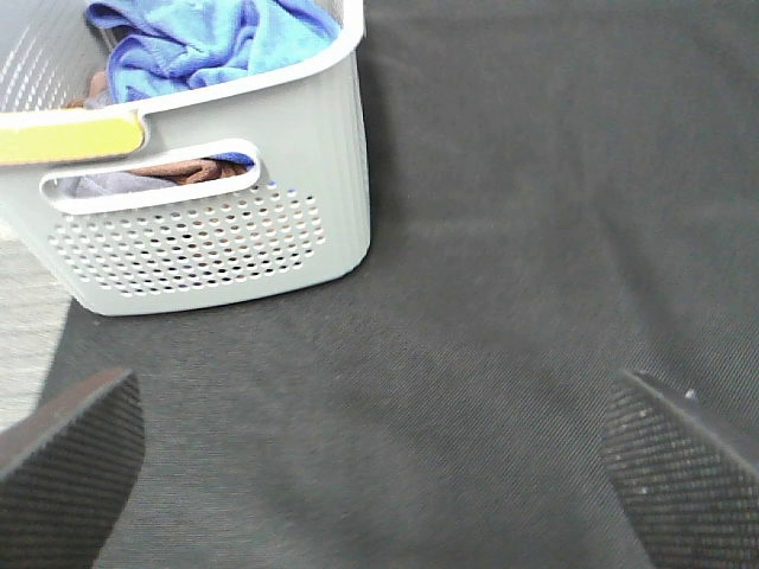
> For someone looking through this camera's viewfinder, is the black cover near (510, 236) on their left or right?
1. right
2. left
1.
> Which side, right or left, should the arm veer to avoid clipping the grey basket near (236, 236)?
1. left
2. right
2.
